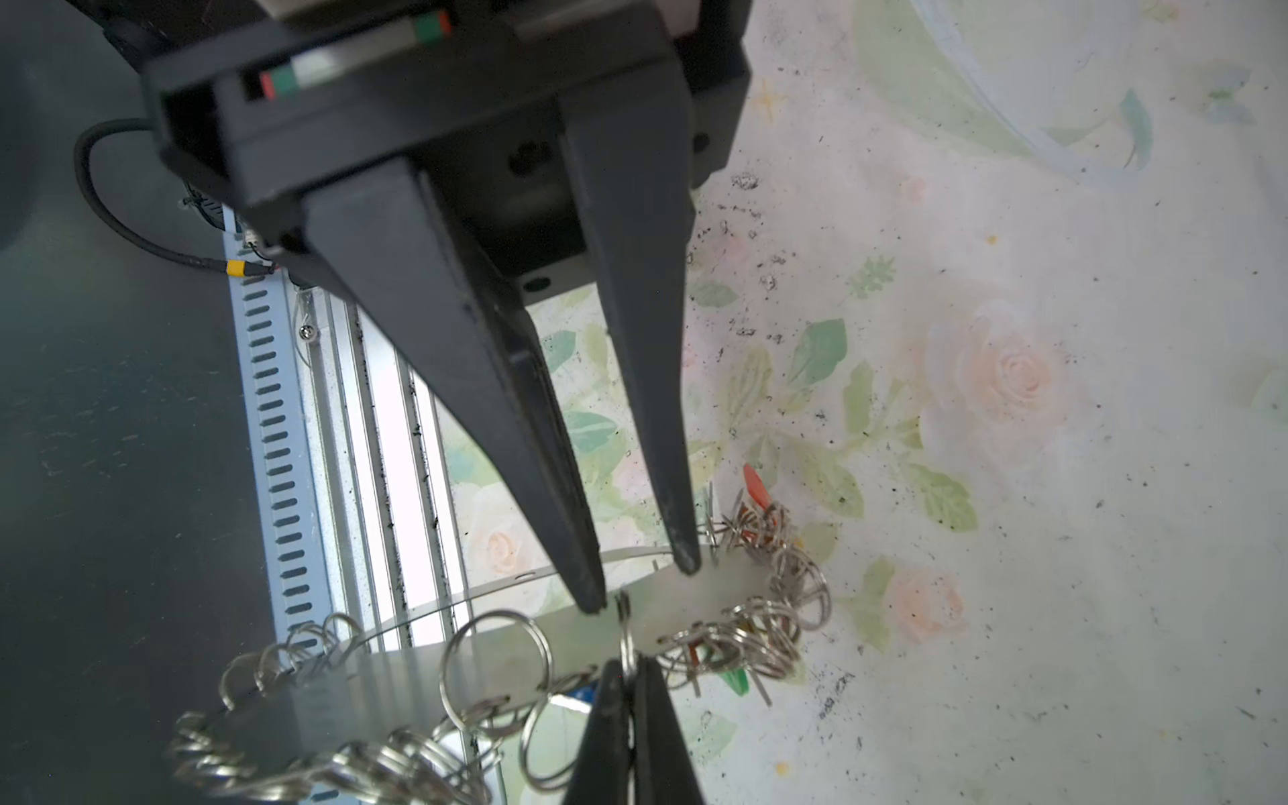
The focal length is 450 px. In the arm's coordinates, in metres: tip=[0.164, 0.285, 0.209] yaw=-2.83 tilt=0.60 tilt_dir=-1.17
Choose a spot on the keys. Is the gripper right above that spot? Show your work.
Keys: at (756, 488)
Where the gripper would land: (644, 552)
Offset right in the image: about 0.071 m
Offset up in the image: about 0.038 m
Image right, in the arm's axes = (cos(yaw), sin(yaw)) = (cos(-2.83), sin(-2.83)) = (-0.952, -0.307)
Image up, in the arm's axes = (-sin(yaw), cos(yaw)) = (0.307, -0.952)
Move = offset right * image right + offset up * image up = 0.071 * (-0.952, -0.307) + 0.038 * (0.307, -0.952) = (-0.056, -0.058) m
Goal = tip + move = (0.164, 0.285) + (-0.056, -0.058) = (0.108, 0.227) m
Distance to move = sqrt((-0.056)^2 + (-0.058)^2) = 0.081 m
Lined up (within 0.02 m)? 0.081 >= 0.02, so no
